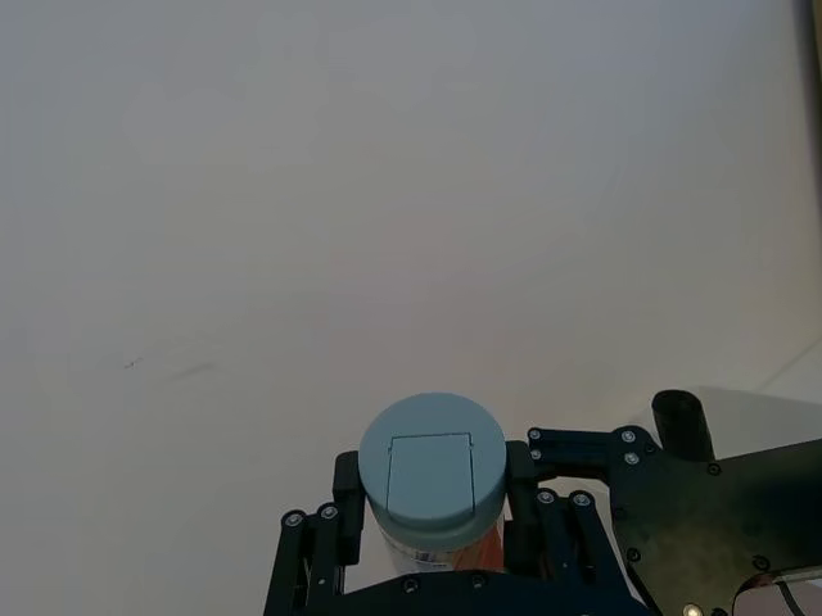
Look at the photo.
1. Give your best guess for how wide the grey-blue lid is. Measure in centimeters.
roughly 4.9 centimeters
